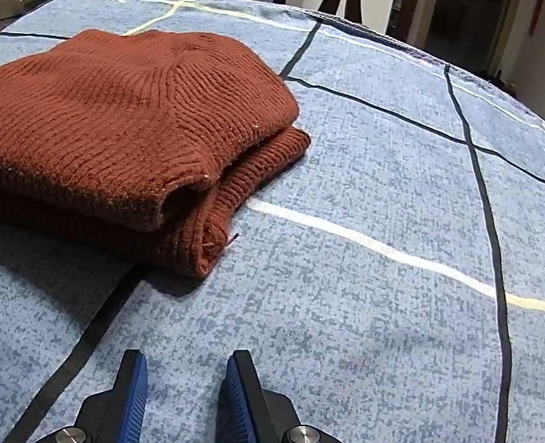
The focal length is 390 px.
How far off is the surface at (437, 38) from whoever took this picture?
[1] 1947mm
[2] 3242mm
2
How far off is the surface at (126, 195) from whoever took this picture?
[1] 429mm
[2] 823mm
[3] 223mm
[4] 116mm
4
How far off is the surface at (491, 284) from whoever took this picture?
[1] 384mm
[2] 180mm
2
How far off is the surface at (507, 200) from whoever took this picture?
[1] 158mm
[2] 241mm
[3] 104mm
2
